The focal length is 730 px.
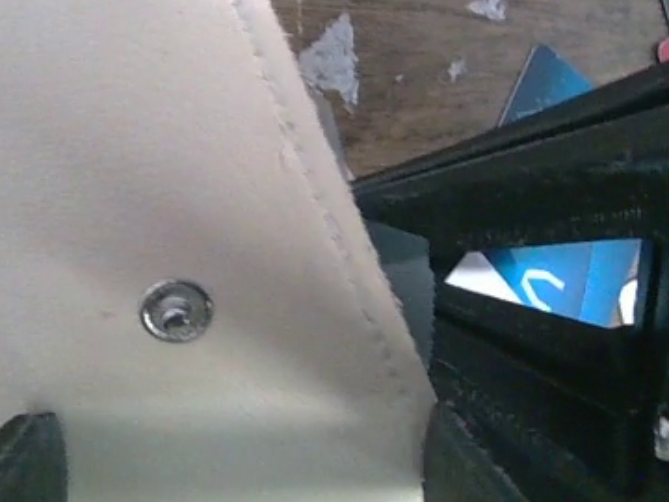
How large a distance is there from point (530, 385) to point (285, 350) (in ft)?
0.139

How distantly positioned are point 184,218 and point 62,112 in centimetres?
1.9

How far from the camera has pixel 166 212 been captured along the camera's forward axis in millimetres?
84

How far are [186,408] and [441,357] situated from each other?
0.043 m

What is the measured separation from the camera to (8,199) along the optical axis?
80 mm

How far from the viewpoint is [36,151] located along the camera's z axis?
3.11 inches

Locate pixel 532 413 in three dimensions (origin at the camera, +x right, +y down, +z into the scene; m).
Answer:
(0.028, 0.023, 0.111)

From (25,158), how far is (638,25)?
15.9 centimetres

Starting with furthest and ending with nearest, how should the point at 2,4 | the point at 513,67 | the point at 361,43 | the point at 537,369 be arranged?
the point at 513,67 → the point at 361,43 → the point at 537,369 → the point at 2,4

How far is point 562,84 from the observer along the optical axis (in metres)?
0.173

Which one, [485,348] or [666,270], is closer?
[666,270]

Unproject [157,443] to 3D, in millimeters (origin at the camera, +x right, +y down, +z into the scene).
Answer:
(-23, 24, 93)

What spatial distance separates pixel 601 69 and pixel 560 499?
0.132 m

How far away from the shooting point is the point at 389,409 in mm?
95

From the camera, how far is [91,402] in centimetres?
9.0

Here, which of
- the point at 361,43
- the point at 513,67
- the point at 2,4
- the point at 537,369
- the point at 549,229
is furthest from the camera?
the point at 513,67

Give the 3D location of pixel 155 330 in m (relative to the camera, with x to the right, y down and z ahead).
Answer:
(-0.022, 0.010, 0.088)

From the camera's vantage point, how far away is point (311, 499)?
0.321 ft

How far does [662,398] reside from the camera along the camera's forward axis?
3.71 inches

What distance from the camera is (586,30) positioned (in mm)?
175

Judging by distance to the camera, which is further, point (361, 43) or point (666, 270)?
point (361, 43)

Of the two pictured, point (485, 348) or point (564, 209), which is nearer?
point (564, 209)
